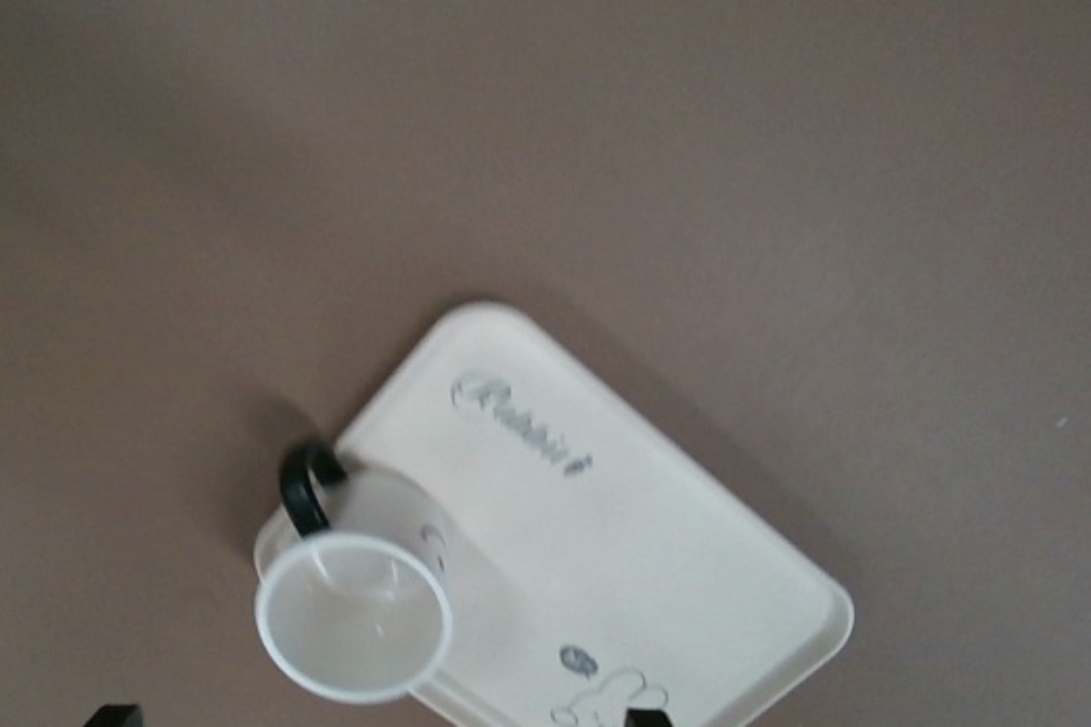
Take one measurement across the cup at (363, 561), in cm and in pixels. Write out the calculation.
Actual size: about 12.2 cm
Endpoints: (336, 701), (381, 470)
Size in the image = sqrt((381 - 336)^2 + (701 - 470)^2) = 235 px
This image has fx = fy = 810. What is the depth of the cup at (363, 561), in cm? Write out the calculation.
Depth = focal length * actual size / size in the image = 810 * 12.2 / 235 = 42.1 cm
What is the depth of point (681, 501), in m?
0.455
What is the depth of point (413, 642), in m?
0.424
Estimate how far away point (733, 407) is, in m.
0.435
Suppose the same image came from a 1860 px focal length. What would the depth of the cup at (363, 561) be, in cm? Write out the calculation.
Depth = focal length * actual size / size in the image = 1860 * 12.2 / 235 = 96.6 cm
